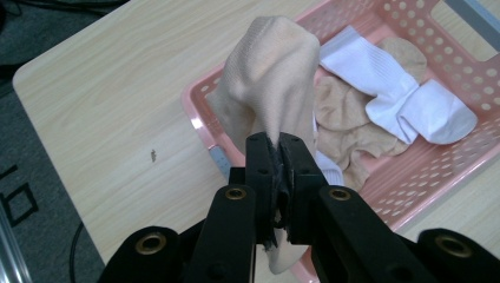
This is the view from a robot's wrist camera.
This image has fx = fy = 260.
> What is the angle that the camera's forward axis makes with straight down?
13 degrees
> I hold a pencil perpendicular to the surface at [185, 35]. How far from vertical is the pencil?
0 degrees
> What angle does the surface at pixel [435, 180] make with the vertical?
3 degrees
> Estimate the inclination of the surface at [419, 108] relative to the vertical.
70 degrees
